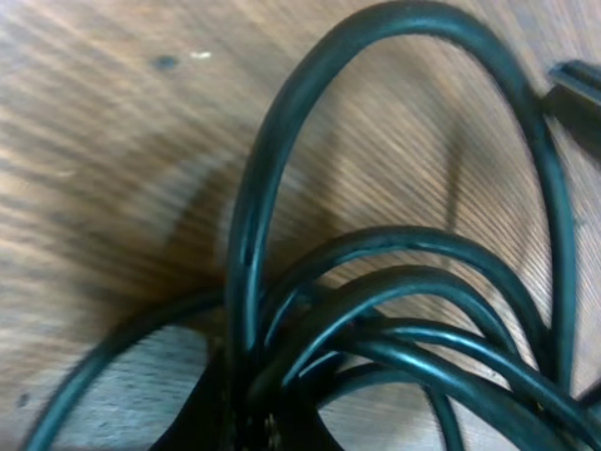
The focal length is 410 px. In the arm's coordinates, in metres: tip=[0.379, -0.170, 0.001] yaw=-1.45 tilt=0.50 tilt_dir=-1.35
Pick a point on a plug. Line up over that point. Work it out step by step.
Plug: at (596, 100)
Where the gripper would land: (223, 335)
Offset right in the picture ≈ 0.087 m
Offset up in the picture ≈ 0.059 m
Picture right, in the arm's axes = (cos(yaw), sin(yaw)) = (cos(-1.45), sin(-1.45)) = (0.121, -0.993)
Picture up, in the arm's axes = (-sin(yaw), cos(yaw)) = (0.993, 0.121)
Move = offset right × picture right + offset up × picture up = 0.087 × (0.121, -0.993) + 0.059 × (0.993, 0.121) = (0.069, -0.079) m
Target = tip + move = (0.379, -0.170) + (0.069, -0.079) = (0.448, -0.249) m
Length of the move = √(0.069² + (-0.079)²) = 0.105 m
Lined up before the move (within 0.02 m)? 0.105 ≥ 0.02, so no
